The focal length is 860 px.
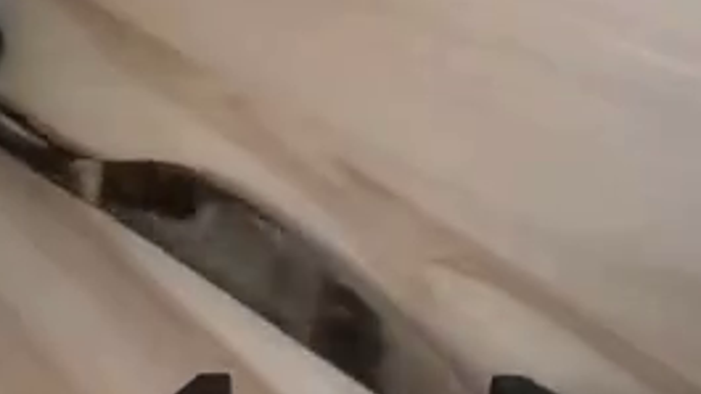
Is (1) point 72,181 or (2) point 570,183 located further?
(1) point 72,181

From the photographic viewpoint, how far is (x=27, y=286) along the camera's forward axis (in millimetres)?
230

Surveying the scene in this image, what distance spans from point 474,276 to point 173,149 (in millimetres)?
77

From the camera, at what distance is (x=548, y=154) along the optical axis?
117mm

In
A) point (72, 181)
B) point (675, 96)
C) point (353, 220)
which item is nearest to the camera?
point (675, 96)

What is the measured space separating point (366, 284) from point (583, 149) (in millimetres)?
44

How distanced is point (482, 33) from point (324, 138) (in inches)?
1.38

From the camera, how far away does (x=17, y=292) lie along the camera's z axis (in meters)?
0.23

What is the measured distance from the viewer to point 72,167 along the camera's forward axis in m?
0.21

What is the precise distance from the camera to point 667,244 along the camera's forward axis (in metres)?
0.11

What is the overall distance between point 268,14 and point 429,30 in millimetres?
36

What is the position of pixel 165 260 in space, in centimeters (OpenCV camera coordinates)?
(-4.0, 1.4, 18.2)

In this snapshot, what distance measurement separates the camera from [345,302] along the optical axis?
5.74 inches

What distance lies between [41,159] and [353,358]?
0.12 meters

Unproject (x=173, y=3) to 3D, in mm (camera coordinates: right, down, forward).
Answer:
(-36, -38, 172)

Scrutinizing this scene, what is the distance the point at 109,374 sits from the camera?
203 millimetres

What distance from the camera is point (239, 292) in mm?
166

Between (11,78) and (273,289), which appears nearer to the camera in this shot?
(273,289)

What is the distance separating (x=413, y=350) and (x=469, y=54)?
46 millimetres

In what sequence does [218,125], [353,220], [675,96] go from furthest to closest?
[218,125], [353,220], [675,96]

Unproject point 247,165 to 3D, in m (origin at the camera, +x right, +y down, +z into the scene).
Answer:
(-0.020, -0.006, 0.160)

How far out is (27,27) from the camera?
0.21m
